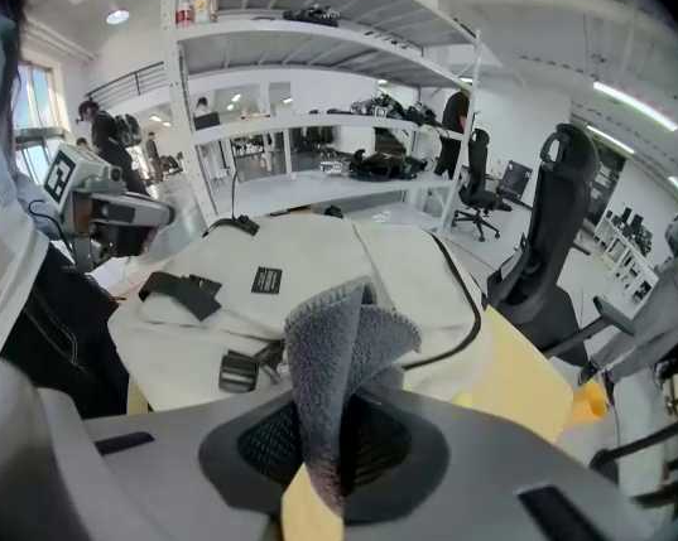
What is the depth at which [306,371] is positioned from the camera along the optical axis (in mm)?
69

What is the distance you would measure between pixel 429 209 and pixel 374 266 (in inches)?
95.60

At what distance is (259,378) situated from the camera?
146mm

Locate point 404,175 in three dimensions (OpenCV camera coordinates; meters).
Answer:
(0.482, -0.698, 1.308)

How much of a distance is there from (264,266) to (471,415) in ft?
0.755

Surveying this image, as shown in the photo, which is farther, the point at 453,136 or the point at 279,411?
the point at 453,136

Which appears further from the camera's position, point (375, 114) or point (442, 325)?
point (375, 114)

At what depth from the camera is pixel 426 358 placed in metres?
0.174

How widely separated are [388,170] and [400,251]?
117.2 cm

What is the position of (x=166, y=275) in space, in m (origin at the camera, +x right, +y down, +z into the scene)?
(-0.191, 0.002, 0.166)

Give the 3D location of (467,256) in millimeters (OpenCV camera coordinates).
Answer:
(1280, -155, 1716)

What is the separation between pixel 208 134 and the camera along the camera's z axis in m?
0.554

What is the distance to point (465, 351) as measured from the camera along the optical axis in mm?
170

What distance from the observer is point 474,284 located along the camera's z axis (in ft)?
0.774

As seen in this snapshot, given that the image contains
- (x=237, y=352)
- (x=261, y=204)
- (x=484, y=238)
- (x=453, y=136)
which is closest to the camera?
(x=237, y=352)

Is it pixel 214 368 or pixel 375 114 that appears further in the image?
pixel 375 114

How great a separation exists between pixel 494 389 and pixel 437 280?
0.168m

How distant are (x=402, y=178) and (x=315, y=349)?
1.508m

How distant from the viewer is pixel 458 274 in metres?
0.249

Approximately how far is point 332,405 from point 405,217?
204.0cm

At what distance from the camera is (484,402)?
0.173 metres

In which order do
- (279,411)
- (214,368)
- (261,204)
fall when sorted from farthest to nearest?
(261,204) > (214,368) > (279,411)

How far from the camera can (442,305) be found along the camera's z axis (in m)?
0.207
